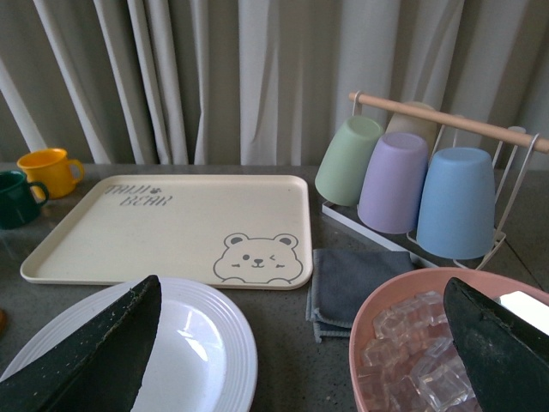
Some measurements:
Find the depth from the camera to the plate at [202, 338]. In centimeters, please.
approx. 34.0cm
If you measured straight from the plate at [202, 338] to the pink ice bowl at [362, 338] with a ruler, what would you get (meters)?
approx. 0.161m
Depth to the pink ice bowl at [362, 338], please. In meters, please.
approx. 0.267m
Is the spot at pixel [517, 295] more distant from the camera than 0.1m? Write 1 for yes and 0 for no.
1
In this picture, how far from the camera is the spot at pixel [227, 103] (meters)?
approx. 0.640m
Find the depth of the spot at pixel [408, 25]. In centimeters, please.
approx. 52.0cm
